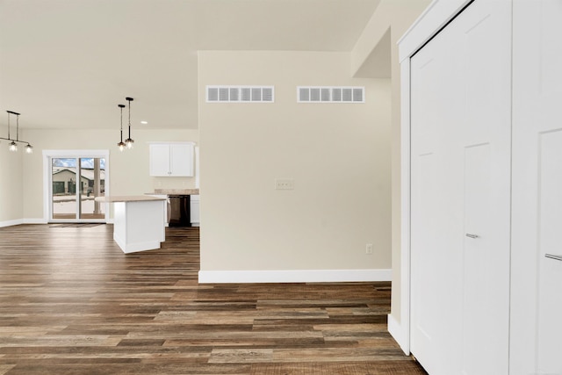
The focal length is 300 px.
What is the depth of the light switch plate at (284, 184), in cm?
363.3
